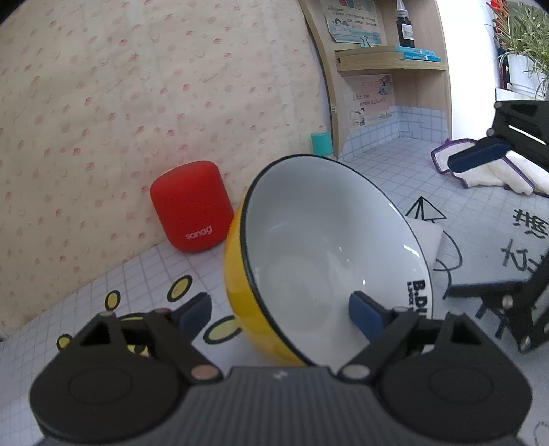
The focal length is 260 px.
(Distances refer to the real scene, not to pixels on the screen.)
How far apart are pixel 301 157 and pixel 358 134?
317 mm

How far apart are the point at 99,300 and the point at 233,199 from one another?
0.213m

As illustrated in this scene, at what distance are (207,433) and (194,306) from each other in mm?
79

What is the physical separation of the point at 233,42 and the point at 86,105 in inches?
7.23

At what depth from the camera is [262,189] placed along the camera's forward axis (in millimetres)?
109

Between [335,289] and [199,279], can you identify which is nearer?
[335,289]

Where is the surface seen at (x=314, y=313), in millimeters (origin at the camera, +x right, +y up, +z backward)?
(19, -43, -136)

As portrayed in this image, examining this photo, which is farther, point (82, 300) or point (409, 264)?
point (82, 300)

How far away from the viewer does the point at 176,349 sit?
0.068 metres

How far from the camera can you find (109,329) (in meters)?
0.072

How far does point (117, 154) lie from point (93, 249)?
11.5 centimetres

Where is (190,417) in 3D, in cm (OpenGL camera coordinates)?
(-1.9, -3.8, -4.1)

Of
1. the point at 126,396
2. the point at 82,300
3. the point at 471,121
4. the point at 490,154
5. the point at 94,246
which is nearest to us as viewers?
the point at 126,396

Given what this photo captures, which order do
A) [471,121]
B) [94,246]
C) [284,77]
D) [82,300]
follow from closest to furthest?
[82,300]
[94,246]
[284,77]
[471,121]

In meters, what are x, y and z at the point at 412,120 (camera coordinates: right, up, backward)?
(0.255, 0.223, -0.407)

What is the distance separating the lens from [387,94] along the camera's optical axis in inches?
15.45

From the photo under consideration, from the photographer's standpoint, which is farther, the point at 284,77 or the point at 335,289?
the point at 284,77

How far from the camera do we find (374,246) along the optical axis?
0.150m

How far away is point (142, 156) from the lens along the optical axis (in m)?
0.242

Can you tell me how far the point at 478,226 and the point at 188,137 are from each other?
32.6cm

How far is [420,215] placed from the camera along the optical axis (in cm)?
23.1

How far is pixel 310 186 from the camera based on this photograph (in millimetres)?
136

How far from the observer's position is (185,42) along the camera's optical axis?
0.207m
